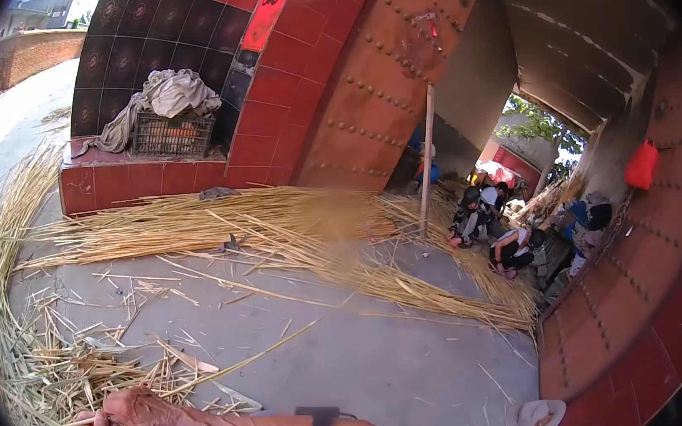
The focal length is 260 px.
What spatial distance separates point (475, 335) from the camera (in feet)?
3.944

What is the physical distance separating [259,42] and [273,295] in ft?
3.889

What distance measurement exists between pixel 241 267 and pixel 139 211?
23.08 inches

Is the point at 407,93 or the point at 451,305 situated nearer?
the point at 451,305

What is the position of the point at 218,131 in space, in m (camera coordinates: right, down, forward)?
(-0.695, -0.465, 1.290)

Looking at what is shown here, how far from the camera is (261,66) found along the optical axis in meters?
1.060

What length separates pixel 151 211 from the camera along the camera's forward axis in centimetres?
98.2

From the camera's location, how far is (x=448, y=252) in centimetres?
194.2

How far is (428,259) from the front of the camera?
1.756 metres

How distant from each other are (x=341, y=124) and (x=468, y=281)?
4.675 ft

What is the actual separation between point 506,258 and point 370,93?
1747 millimetres

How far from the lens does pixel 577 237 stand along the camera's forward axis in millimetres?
1402

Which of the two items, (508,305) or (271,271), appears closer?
(271,271)

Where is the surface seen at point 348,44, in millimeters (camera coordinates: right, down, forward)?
(44, -996, 1284)

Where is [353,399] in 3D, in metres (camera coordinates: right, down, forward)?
(0.045, 0.669, 0.743)

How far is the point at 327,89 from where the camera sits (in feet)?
4.681

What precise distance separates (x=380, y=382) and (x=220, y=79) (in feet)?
5.589

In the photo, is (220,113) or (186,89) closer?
(186,89)

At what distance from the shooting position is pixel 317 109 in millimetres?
1480

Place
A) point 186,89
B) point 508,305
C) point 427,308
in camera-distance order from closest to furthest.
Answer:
point 186,89, point 427,308, point 508,305

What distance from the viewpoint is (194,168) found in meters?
1.138

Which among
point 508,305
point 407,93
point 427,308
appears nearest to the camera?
point 427,308

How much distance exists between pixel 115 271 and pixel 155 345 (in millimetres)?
383
